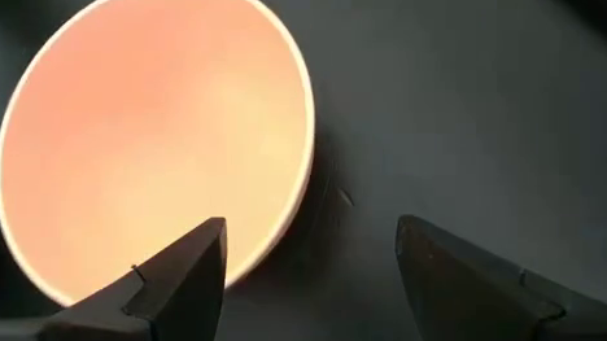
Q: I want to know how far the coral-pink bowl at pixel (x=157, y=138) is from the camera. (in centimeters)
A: 24.5
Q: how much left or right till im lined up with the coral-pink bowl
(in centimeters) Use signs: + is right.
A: -7.7
